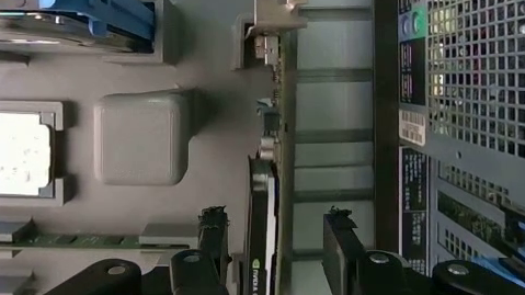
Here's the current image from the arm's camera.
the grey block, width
About 3.0 centimeters.
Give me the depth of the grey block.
About 13.6 centimeters.
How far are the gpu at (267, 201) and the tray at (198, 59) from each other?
About 11.0 centimeters.
